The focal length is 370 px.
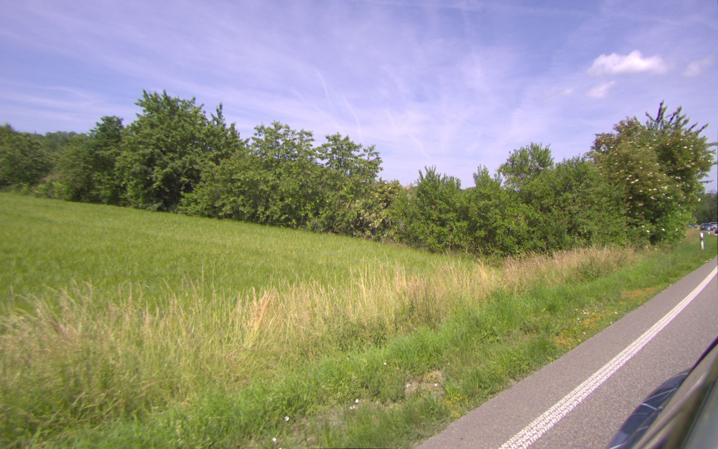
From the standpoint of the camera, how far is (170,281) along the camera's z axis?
8784 mm

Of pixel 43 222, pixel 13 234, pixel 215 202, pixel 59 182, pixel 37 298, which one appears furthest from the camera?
pixel 59 182

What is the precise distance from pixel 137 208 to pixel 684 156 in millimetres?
34297

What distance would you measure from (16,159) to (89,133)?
37.2 ft

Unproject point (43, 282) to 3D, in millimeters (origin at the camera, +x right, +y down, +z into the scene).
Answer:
(-6664, 1289, 7964)

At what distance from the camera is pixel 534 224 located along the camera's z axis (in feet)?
59.7

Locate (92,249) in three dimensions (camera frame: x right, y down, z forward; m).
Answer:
(-8.21, 0.88, 11.65)

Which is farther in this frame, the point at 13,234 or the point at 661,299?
the point at 13,234

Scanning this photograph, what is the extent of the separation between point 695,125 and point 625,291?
2369 centimetres

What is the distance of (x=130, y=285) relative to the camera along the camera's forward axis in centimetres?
832

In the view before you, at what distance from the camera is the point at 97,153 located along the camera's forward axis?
29.0 m

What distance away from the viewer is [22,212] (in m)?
22.8

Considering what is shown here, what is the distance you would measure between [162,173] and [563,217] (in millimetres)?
24968

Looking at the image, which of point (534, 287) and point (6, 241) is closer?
point (534, 287)

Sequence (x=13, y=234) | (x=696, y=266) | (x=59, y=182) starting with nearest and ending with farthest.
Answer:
(x=696, y=266)
(x=13, y=234)
(x=59, y=182)

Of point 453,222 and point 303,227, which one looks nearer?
point 453,222

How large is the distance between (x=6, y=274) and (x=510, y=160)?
839 inches

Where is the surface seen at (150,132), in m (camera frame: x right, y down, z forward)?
(-14.88, -6.14, 27.10)

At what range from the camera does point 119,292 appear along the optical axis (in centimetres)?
808

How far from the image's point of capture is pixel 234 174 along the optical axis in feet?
77.3

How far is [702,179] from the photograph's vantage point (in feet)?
77.9

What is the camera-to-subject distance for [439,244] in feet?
64.7

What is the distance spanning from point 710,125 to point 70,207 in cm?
4326
